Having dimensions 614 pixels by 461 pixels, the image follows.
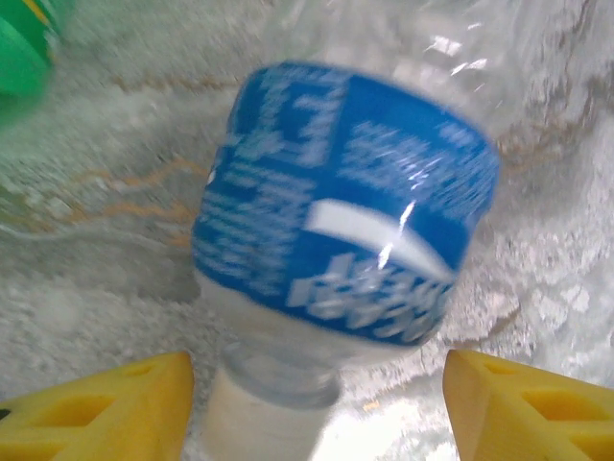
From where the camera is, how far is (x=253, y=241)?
6.9 cm

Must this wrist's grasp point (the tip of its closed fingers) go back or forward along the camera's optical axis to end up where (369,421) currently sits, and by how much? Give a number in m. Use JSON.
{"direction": "forward", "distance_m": 0.034}

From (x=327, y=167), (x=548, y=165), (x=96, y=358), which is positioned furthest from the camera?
(x=548, y=165)

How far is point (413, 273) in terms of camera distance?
0.071 m

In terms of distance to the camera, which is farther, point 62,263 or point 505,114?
point 505,114

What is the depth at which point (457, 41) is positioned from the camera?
164mm

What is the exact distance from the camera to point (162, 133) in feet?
0.392

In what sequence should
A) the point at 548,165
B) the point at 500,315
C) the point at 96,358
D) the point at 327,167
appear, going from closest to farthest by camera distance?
the point at 327,167 → the point at 96,358 → the point at 500,315 → the point at 548,165

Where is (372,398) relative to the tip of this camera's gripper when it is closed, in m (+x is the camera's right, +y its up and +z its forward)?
(0.020, -0.022, 0.035)

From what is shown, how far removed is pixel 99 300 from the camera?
0.107 m

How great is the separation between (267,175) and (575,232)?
0.163 metres

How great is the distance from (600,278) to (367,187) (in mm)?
162

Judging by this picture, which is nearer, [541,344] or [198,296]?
[198,296]

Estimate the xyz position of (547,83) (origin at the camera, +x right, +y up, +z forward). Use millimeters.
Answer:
(113, 71, 178)

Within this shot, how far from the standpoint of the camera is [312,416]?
84 mm

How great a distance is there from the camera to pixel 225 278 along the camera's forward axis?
0.072 m

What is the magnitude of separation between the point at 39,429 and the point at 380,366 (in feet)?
0.327

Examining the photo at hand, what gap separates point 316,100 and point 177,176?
0.221 ft

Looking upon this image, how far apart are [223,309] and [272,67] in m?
0.049

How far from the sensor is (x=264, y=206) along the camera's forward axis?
0.069 m

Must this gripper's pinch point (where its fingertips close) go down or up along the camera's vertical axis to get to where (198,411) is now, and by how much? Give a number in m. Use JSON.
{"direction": "down", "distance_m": 0.019}

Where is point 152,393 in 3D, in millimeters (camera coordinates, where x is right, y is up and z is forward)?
(-31, -31, 72)

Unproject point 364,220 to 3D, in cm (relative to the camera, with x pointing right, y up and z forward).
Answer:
(0.9, 0.2, 6.7)

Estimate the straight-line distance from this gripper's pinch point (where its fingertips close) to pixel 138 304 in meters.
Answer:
0.057

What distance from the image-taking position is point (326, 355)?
2.89 inches

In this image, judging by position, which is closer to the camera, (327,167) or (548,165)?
(327,167)

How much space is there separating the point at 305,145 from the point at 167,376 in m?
0.055
